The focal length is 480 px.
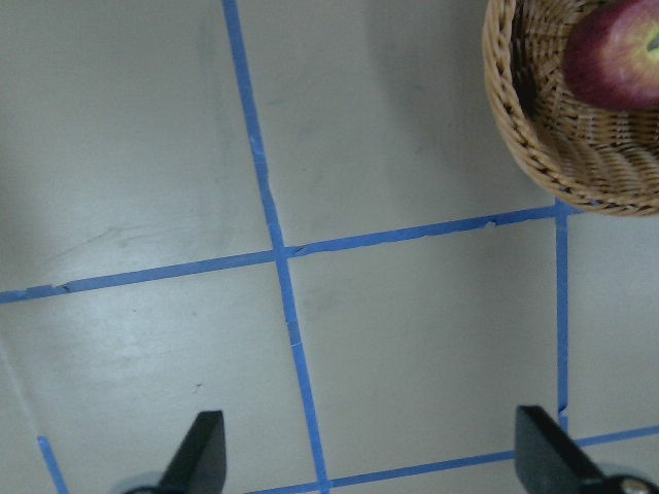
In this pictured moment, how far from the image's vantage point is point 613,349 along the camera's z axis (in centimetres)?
43.7

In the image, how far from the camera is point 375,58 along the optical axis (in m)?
0.354

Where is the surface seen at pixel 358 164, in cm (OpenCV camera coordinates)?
(2.1, -6.5, 37.6)

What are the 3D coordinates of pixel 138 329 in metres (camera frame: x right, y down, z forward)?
(-0.164, 0.070, 0.406)

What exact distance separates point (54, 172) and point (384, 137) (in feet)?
0.835

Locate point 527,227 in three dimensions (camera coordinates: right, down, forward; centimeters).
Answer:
(16.3, -1.6, 39.8)

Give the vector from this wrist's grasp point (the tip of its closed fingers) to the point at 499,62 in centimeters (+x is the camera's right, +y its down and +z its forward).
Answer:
(9.3, -17.3, 13.7)

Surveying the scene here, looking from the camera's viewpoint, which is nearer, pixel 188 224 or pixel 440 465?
pixel 188 224

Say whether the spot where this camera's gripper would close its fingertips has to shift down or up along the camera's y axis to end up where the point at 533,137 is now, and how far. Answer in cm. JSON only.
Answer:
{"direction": "up", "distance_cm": 12.9}

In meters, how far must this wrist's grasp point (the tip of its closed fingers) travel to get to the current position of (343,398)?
0.288

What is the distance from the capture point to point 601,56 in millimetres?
303

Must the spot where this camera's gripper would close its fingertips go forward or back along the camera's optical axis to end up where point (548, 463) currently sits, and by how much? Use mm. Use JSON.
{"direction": "back", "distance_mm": 37}

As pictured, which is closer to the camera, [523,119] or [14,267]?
[523,119]

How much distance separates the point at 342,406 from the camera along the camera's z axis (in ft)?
1.439

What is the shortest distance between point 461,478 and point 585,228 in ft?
0.873

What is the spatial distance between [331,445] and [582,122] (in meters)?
0.351

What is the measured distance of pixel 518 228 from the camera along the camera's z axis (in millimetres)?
398

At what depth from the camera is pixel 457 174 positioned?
38.2cm

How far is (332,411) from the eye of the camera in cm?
44.0

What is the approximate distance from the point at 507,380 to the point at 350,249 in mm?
195

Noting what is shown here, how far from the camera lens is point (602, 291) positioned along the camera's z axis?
1.377ft

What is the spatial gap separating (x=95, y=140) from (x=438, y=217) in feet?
0.894

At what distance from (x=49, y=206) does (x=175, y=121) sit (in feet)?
0.395

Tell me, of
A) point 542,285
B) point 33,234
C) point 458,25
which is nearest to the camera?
point 458,25

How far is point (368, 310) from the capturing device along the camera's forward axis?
41.2 cm

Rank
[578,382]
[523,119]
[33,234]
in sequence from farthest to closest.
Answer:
[578,382] > [33,234] > [523,119]

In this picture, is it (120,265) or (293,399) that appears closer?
(120,265)
